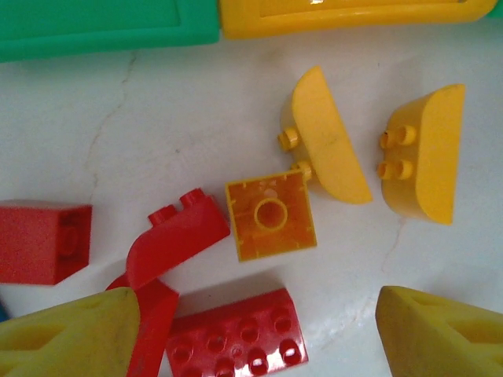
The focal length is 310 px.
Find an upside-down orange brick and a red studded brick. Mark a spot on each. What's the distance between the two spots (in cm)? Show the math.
Upside-down orange brick: pixel (271, 215), depth ≈ 12.5 cm
Red studded brick: pixel (233, 337), depth ≈ 14.3 cm
Gap in the image plane ≈ 6.1 cm
Depth gap = 14.3 − 12.5 = 1.8 cm
Distance = √(gap in the image plane² + depth gap²) = √(6.1² + 1.8²) = 6.4 cm
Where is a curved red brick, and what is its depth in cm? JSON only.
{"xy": [177, 236], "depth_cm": 12.8}
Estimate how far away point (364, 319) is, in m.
0.17
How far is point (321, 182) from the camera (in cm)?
13.2
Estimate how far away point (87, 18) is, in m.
0.12
